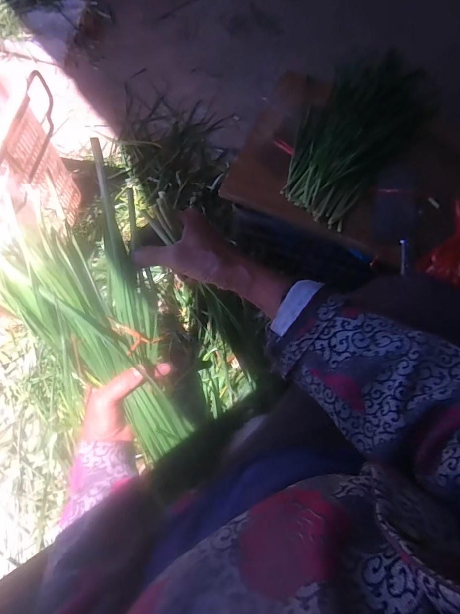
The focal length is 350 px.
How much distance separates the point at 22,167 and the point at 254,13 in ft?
3.711

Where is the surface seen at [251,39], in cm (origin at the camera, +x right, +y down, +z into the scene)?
(7.7, -97.5, 126.0)

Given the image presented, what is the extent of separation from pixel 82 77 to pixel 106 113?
0.186 metres

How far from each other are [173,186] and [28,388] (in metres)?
0.656

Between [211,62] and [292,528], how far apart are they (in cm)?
141.9

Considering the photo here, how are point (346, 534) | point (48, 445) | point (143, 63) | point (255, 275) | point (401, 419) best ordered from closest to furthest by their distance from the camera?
point (346, 534)
point (401, 419)
point (255, 275)
point (48, 445)
point (143, 63)

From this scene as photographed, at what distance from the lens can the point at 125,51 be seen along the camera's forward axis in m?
1.221

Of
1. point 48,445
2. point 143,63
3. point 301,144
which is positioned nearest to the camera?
point 301,144

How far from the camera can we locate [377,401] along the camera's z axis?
32.1 cm

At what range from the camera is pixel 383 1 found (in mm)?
1557

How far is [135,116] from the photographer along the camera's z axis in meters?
1.143

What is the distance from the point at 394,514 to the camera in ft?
0.728

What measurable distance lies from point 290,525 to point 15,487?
830 mm

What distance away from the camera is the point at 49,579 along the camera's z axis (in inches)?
13.20

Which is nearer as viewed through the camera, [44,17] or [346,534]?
[346,534]

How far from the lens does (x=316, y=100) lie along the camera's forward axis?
28.99 inches

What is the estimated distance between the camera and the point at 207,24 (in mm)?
1276

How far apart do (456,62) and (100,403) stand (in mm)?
1595

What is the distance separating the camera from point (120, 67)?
1.203m

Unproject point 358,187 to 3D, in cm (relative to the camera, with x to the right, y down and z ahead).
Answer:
(25.1, -23.2, 67.4)

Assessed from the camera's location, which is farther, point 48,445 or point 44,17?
point 44,17

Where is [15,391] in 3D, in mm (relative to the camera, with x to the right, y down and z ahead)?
(-532, 208, 856)

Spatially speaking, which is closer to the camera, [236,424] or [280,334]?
[280,334]
